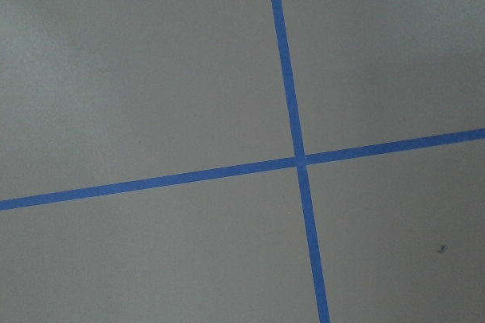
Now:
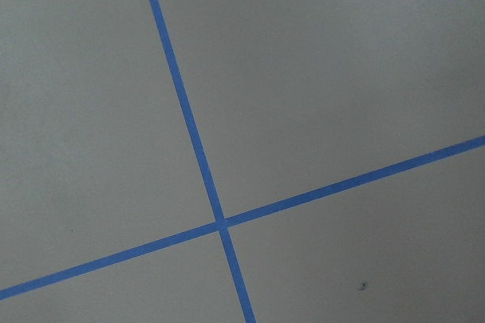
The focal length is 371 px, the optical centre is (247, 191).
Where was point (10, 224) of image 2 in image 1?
[76, 125]
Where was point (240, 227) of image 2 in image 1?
[320, 167]
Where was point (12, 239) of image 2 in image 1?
[76, 141]
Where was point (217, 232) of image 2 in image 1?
[294, 168]
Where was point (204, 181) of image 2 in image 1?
[289, 112]
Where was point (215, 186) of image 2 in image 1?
[300, 119]
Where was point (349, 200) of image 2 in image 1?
[443, 156]
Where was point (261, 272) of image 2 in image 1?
[335, 217]
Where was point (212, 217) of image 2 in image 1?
[292, 152]
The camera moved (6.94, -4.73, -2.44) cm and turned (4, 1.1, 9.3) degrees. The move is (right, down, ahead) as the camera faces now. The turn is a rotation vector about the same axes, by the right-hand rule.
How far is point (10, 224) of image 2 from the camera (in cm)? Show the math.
In image 1: (76, 125)
Lens distortion: small
Without the rotation = (76, 125) rotated by (-4, -1.1, -9.3) degrees = (62, 180)
Parallax in x = 62 − 10 = 52 px
Pixels from centre = 62 − 247 = -185 px
Depth = (focal length × move right − pixels from centre × move ahead) ÷ parallax = (371 × 6.94 − (-185) × (-2.44)) ÷ 52 = (2574.74 − 451.4) ÷ 52 = 2123.34 ÷ 52 = 40.8 cm
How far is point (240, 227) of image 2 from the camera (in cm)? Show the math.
In image 1: (320, 167)
Lens distortion: small
Without the rotation = (320, 167) rotated by (-4, -1.1, -9.3) degrees = (310, 182)
Parallax in x = 310 − 240 = 70 px
Pixels from centre = 310 − 247 = 63 px
Depth = (focal length × move right − pixels from centre × move ahead) ÷ parallax = (371 × 6.94 − 63 × (-2.44)) ÷ 70 = (2574.74 − (-153.72)) ÷ 70 = 2728.46 ÷ 70 = 39.0 cm
